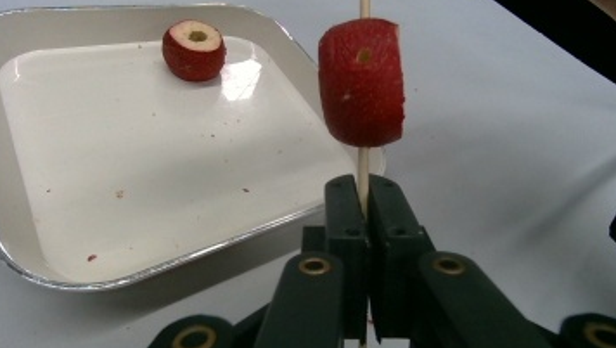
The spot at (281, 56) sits 22.8 cm from the camera.
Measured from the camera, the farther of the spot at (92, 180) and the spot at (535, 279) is the spot at (535, 279).
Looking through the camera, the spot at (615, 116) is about 31.2 cm away.
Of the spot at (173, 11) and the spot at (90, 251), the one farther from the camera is the spot at (173, 11).
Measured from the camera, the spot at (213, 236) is 14.6 cm away.
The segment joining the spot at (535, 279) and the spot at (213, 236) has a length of 15.2 cm.
